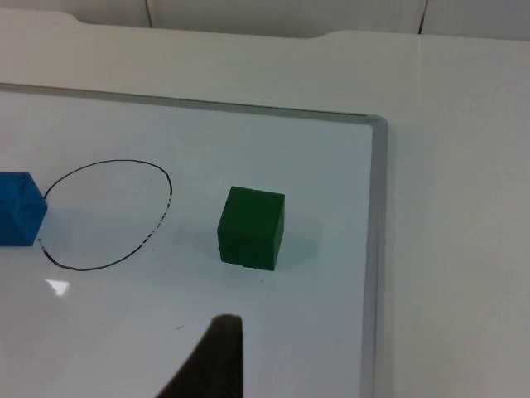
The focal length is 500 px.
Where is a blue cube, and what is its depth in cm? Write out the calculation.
Location: (22, 203)
Endpoints: (23, 172), (23, 245)
Apparent span = 245 - 172 = 73 px
Actual span: about 6.6 cm
Depth = focal length * actual span / apparent span = 500 * 6.6 / 73 = 45.2 cm
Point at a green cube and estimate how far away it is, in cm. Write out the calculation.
Location: (251, 224)
Endpoints: (244, 265), (256, 190)
Apparent span = sqrt((256 - 244)^2 + (265 - 190)^2) = 76 px
Actual span: about 6.6 cm
Depth = focal length * actual span / apparent span = 500 * 6.6 / 76 = 43.4 cm
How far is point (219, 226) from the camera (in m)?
0.409
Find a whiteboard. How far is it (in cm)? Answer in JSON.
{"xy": [109, 332], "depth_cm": 40.4}
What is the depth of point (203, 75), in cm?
64.1
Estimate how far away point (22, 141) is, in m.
0.559
